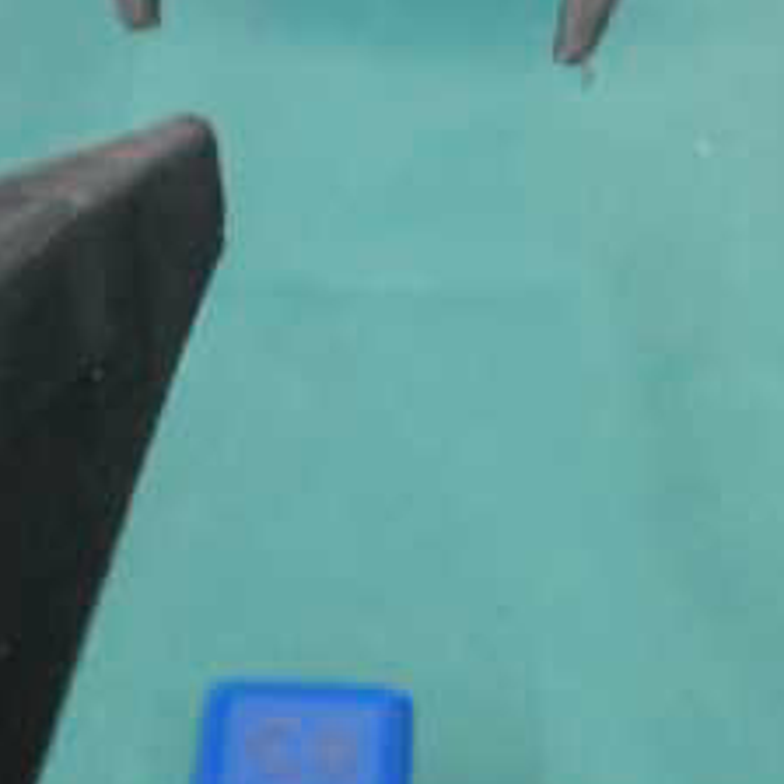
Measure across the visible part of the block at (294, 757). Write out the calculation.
True size ≈ 3.9 cm
Opposite edges: (197, 757), (411, 757)
Size in the image = 411 - 197 = 214 px
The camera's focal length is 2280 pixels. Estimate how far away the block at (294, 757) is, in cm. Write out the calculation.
Distance from the camera = focal length * true size / size in the image = 2280 * 3.9 / 214 = 41.6 cm
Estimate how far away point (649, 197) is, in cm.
64.4
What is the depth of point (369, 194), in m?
0.626
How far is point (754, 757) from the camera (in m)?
0.486
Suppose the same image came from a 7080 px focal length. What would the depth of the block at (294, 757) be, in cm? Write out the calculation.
Distance from the camera = focal length * true size / size in the image = 7080 * 3.9 / 214 = 129.0 cm
